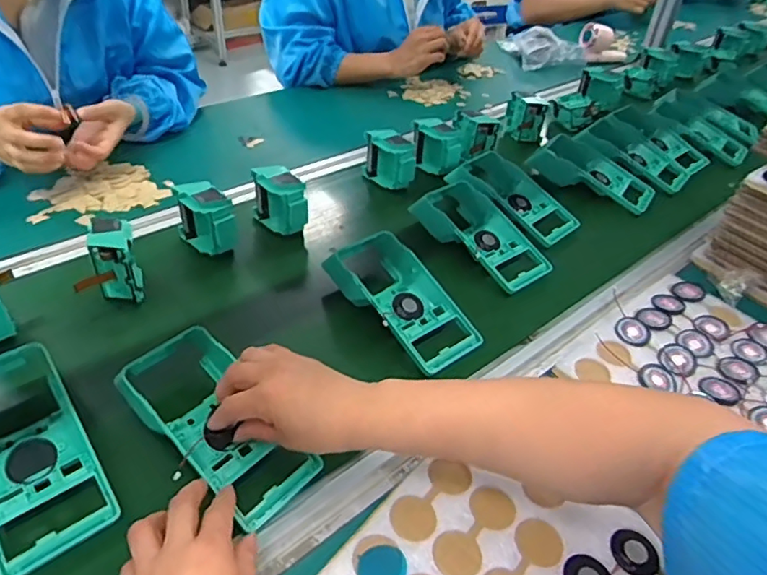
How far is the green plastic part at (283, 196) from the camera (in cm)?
70.5
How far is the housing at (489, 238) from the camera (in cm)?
71.1
